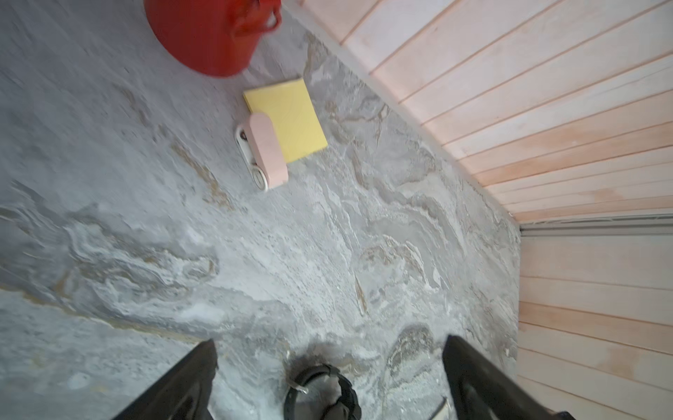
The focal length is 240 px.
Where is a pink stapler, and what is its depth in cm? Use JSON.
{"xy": [256, 134], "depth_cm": 21.3}
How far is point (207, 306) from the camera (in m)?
0.207
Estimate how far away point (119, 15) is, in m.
0.185
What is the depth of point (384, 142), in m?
0.355
